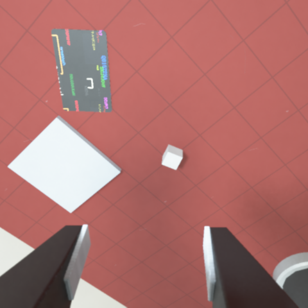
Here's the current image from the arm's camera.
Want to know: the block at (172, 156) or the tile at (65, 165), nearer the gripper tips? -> the block
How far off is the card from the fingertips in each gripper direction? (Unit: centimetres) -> 8.6 cm to the left, 0.0 cm up, 24.0 cm forward
